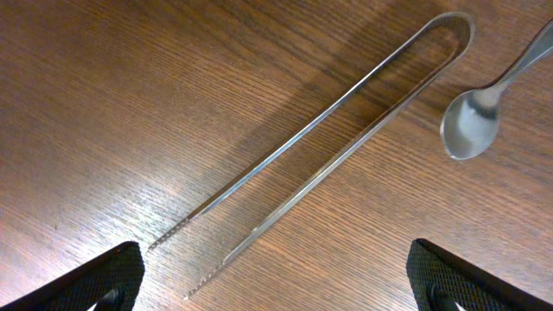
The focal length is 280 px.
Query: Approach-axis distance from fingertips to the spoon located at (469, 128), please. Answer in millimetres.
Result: 68 mm
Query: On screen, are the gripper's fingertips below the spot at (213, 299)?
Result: no
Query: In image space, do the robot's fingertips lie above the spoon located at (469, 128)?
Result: no
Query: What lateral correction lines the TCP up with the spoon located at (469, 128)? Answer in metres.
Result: 0.102 m to the right
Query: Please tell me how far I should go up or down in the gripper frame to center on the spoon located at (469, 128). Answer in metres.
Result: 0.021 m up
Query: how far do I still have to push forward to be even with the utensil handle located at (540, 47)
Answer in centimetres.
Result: 7.4 cm
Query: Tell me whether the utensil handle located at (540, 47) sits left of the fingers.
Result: no
